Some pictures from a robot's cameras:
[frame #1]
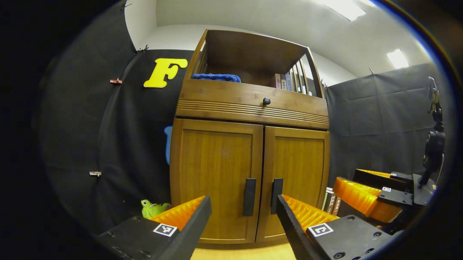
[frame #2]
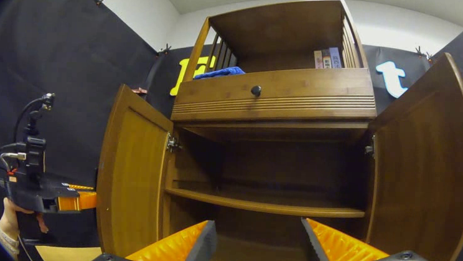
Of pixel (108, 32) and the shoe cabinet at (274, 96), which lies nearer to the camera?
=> shoe cabinet at (274, 96)
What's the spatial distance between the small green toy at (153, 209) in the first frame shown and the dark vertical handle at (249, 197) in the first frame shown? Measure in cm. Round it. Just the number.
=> 41
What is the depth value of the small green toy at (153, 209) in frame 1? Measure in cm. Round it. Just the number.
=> 41
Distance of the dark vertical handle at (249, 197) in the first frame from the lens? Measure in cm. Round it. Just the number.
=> 35
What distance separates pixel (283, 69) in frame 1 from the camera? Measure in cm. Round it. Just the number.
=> 83
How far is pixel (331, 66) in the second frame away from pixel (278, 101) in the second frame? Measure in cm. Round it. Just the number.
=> 41
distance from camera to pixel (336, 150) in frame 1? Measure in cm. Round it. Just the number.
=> 97
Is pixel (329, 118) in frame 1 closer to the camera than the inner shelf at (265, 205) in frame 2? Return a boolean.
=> false
